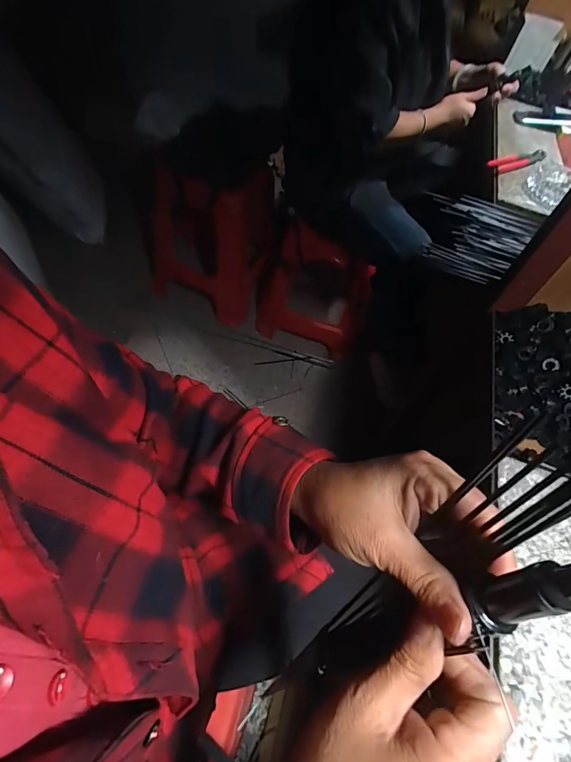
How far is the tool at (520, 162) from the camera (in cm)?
86.4
